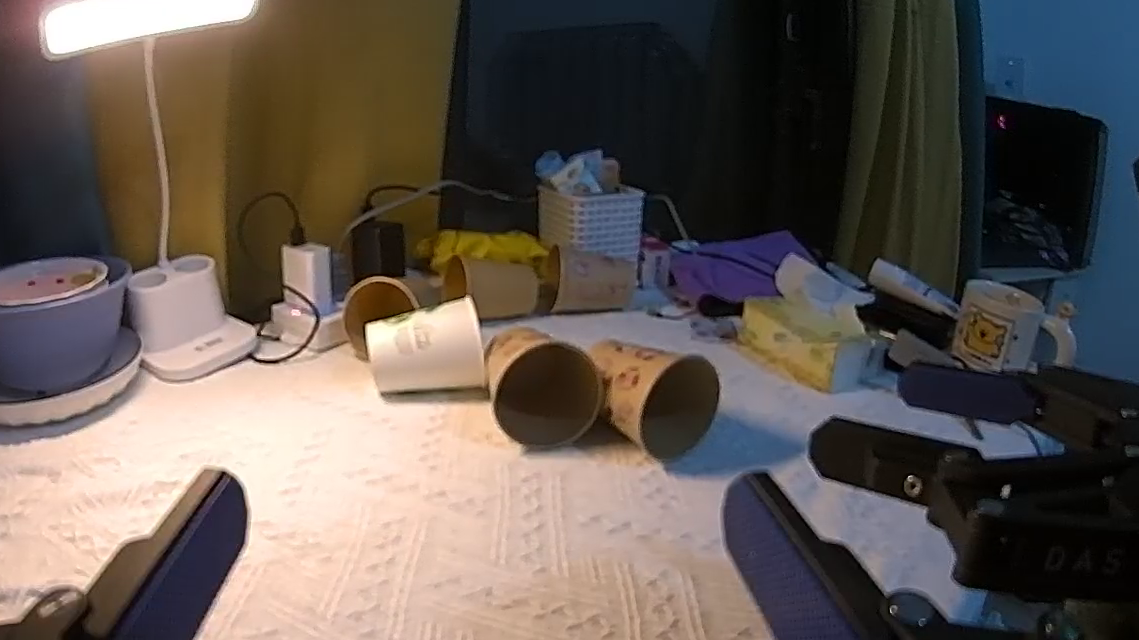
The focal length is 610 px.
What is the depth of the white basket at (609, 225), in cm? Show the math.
Physical size ≈ 12.2 cm
Edges: (539, 217), (642, 226)
Size in the image = √((642 − 539)² + (226 − 217)²) = 103 px
Distance from the camera = focal length × physical size / size in the image = 610 × 12.2 / 103 = 72.3 cm
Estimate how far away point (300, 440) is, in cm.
39.5
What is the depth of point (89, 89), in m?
0.412
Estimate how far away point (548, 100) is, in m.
0.965
